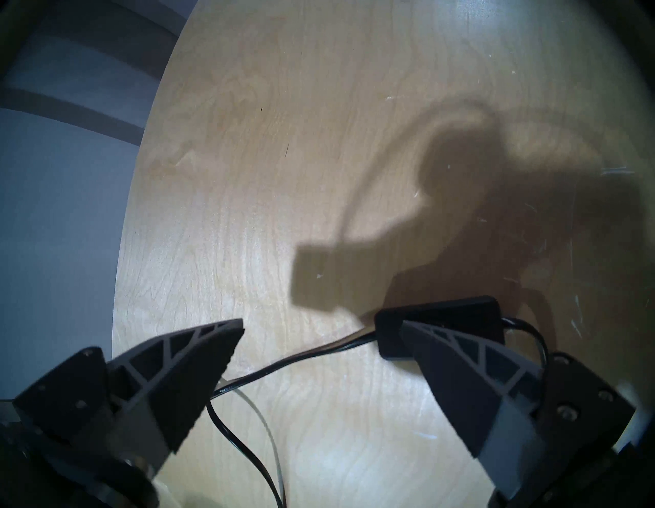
How far apart, point to point, are the inline switch at (439,329) and the surface at (235,127)?
8.6 inches
Depth of the inline switch at (439,329) from the viewer?
3.6 inches
Guess how far the surface at (499,293) is from the lens.
4.4 inches
